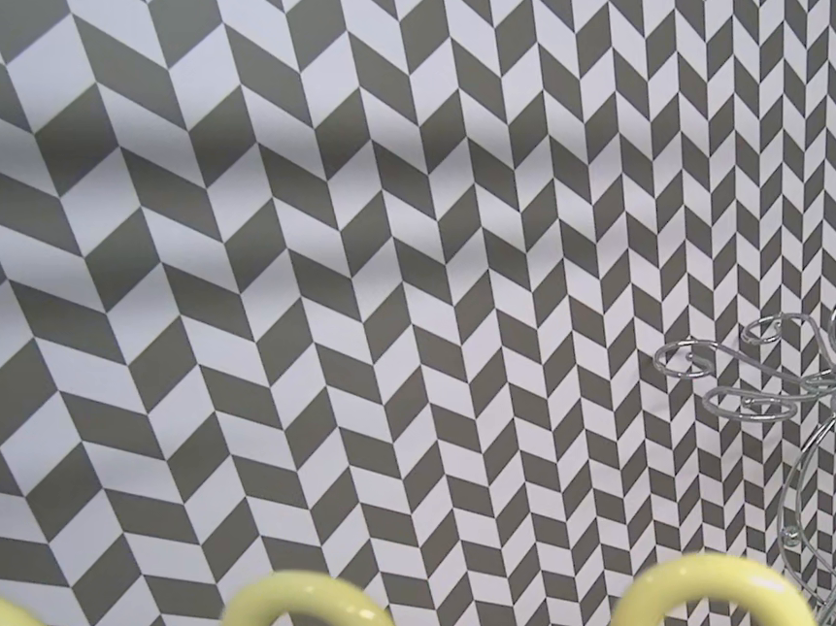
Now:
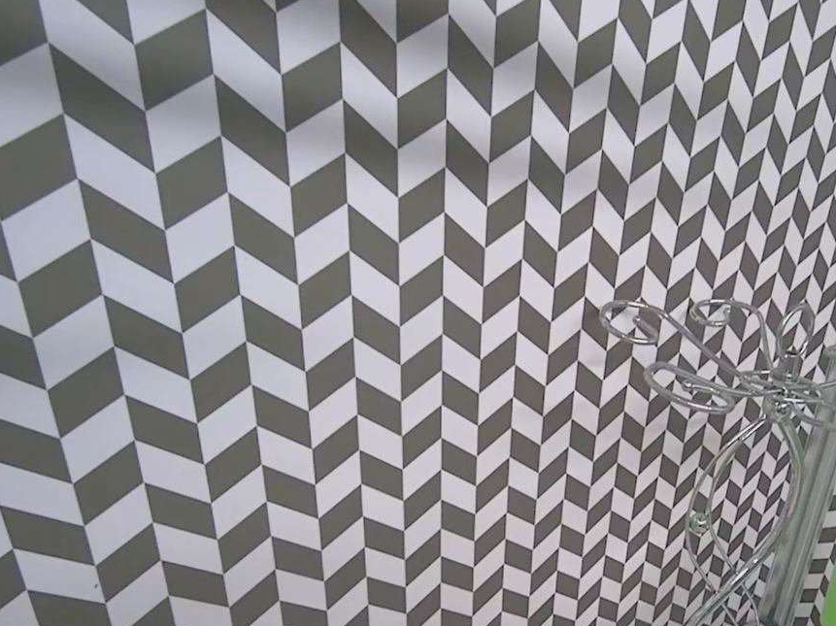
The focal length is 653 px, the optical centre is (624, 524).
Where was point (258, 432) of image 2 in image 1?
[372, 543]
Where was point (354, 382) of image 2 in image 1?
[445, 479]
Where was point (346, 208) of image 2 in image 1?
[411, 328]
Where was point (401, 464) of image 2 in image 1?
[499, 544]
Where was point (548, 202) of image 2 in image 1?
[585, 272]
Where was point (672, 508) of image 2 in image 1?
[765, 530]
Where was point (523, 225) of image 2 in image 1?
[567, 299]
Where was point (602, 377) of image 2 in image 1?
[669, 419]
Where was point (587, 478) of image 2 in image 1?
[675, 520]
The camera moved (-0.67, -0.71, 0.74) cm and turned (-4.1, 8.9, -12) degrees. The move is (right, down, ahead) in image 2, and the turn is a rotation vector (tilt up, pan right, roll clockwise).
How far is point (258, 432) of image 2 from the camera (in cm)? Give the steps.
Same point in image 1: (372, 543)
Lens distortion: small
Without the rotation = (372, 543) rotated by (4.1, -8.9, 12) degrees = (253, 428)
Shift in x = 253 - 258 = -5 px, too small to triangulate
Estimated depth ≈ 31.8 cm
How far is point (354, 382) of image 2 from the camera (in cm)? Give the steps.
Same point in image 1: (445, 479)
Lens distortion: small, but non-square pixels can throw off triangulation
Estimated depth ≈ 33.8 cm
